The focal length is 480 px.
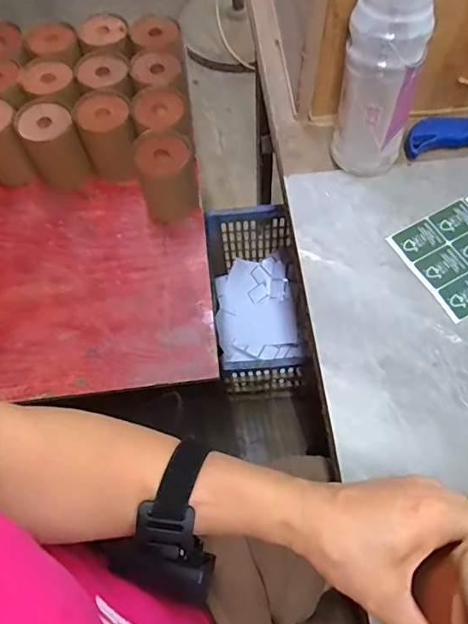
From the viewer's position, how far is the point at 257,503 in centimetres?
29.7

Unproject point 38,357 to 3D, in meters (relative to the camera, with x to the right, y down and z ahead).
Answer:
(-0.277, 0.065, 0.683)

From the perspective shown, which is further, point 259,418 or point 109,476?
point 259,418

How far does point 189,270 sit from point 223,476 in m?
0.48

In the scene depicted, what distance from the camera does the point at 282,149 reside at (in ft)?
1.70

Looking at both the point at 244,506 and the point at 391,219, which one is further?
the point at 391,219

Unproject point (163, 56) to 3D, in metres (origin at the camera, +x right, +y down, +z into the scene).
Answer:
(-0.112, -0.411, 0.786)

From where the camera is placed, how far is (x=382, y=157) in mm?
465

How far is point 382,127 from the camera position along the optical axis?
43.4 cm

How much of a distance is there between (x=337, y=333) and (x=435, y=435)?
0.11m

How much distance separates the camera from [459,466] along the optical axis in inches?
14.25

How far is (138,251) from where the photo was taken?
2.530ft

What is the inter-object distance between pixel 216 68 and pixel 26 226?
3.322 ft

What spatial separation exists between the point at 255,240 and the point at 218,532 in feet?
2.81

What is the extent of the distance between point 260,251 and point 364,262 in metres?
0.68

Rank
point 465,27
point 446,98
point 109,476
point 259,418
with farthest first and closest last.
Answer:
1. point 259,418
2. point 446,98
3. point 465,27
4. point 109,476

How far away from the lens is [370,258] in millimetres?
444

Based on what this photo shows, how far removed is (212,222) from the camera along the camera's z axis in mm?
1009

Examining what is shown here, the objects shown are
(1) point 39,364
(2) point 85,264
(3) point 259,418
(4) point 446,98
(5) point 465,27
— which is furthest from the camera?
(3) point 259,418

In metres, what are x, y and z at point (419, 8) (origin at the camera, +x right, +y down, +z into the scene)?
(0.141, -0.230, 0.364)

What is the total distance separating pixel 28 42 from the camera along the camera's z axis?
0.83m

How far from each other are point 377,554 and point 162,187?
0.61 meters

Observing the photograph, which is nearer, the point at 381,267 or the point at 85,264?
the point at 381,267
